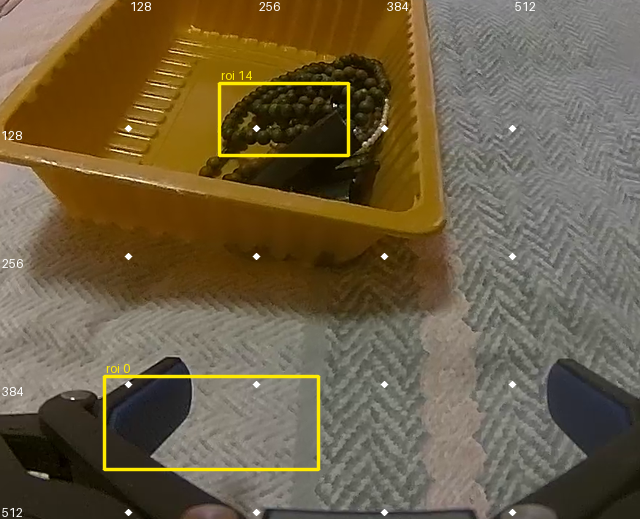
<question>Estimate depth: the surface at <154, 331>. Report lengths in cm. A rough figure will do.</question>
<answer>About 24 cm from the camera.</answer>
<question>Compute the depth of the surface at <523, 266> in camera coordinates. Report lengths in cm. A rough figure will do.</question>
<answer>Close to 26 cm.</answer>
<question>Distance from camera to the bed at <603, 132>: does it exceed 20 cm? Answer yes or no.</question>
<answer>Yes</answer>
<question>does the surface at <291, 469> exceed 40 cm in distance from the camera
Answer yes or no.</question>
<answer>No</answer>
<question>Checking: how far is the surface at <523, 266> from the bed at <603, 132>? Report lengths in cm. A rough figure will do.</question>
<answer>My estimate is 16 cm.</answer>
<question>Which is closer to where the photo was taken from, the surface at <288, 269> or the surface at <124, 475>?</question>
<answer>It looks like the surface at <124, 475> is nearer.</answer>
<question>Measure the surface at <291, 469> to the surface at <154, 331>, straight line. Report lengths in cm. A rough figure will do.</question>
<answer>I get 9 cm.</answer>
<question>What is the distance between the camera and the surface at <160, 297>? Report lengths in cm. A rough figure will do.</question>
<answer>I'd estimate 25 cm.</answer>
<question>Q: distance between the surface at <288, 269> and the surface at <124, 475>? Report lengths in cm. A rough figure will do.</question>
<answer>Approximately 19 cm.</answer>
